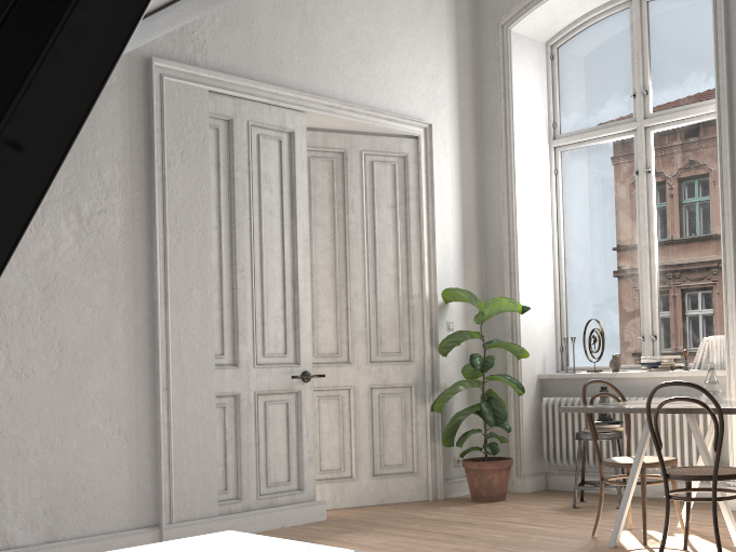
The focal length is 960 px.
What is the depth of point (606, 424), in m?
6.873
